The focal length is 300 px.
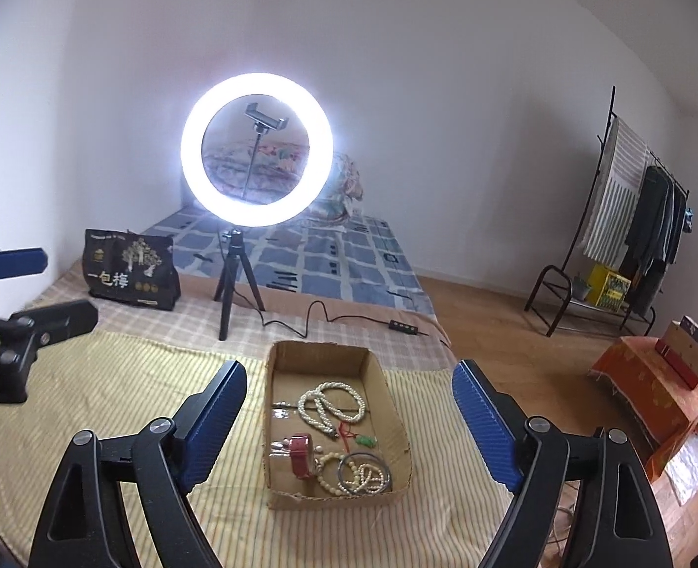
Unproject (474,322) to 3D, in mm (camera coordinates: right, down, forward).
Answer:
(680, 211, 1547)

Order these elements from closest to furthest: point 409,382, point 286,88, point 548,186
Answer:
point 286,88
point 409,382
point 548,186

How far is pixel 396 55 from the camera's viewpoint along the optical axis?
52.40 inches

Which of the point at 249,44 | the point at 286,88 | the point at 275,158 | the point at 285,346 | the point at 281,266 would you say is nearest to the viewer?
the point at 286,88

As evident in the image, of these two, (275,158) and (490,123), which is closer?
(275,158)

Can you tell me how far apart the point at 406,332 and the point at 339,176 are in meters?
0.75

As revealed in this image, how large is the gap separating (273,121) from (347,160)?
2.866 ft

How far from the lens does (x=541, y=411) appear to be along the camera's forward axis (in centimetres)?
97.7

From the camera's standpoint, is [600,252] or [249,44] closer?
[249,44]

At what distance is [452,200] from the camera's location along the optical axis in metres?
1.74

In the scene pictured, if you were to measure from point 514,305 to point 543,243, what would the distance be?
51.9cm

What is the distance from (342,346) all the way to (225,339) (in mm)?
224

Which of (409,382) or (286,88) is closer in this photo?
(286,88)

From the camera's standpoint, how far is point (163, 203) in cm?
102.5

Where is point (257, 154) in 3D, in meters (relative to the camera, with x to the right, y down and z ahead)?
(-0.370, -0.524, 1.115)

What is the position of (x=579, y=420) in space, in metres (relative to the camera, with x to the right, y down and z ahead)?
(0.994, 0.594, 0.931)

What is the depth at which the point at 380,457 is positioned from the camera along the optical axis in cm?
37.4

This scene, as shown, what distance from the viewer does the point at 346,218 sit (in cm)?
129.7

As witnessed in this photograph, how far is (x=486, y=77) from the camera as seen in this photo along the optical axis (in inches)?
53.65

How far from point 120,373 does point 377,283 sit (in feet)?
2.48

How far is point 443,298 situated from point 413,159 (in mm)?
835

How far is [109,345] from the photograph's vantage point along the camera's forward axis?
0.41m

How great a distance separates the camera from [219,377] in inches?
3.88
